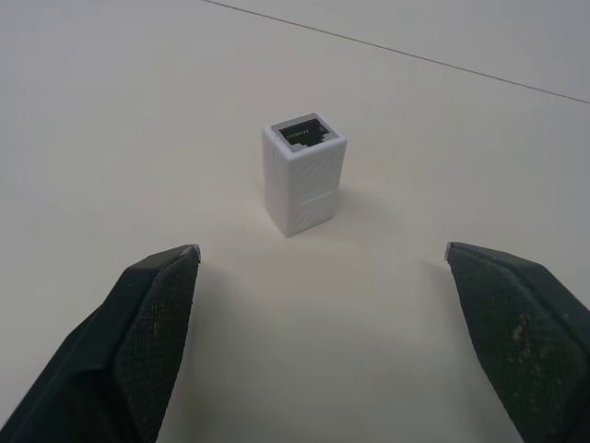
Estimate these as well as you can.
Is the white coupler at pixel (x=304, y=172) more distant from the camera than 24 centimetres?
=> No
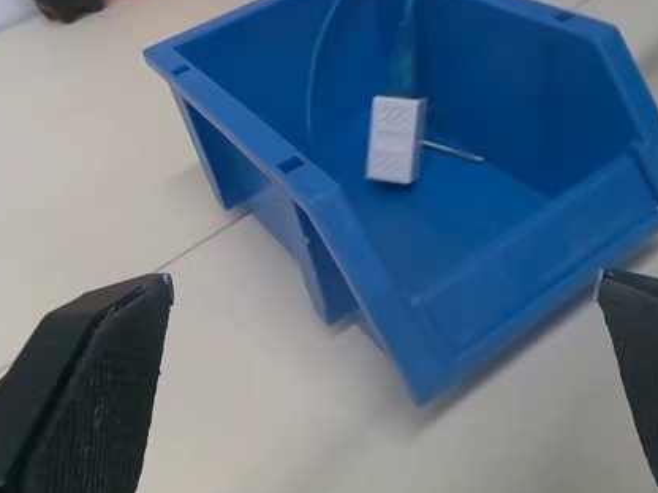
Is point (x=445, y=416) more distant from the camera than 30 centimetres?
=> No
